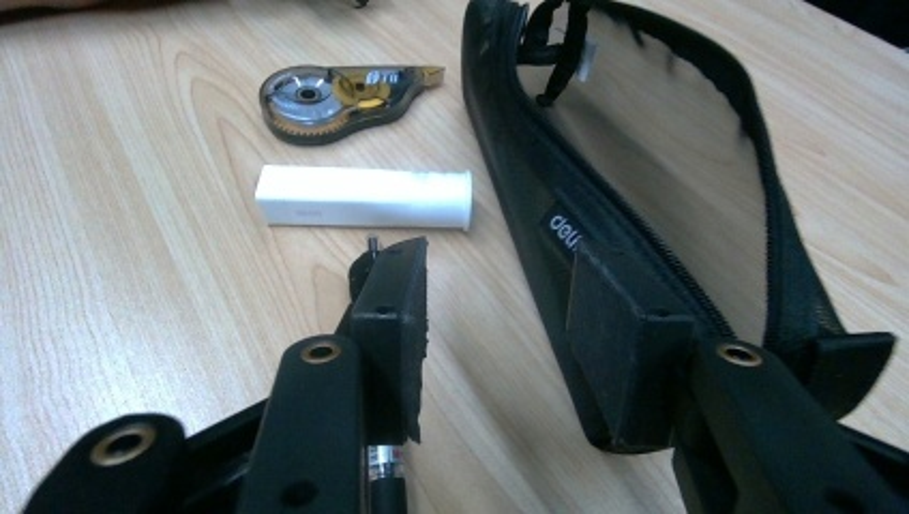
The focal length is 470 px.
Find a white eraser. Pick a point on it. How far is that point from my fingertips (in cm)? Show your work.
Where the fingertips would meet: pixel (490, 283), depth ≈ 11.2 cm
White eraser: pixel (329, 198), depth ≈ 19.2 cm
Ahead = object depth - fingertip depth = 19.2 - 11.2 = 8.0 cm
Right of the fingertips ≈ -6.0 cm
Down from the fingertips ≈ -3.1 cm
Total distance = √(ahead² + right² + down²) = √(8.0² + (-6.0)² + (-3.1)²) = 10.5 cm
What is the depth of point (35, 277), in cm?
17.8
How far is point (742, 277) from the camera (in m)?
0.214
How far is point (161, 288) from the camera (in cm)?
18.1
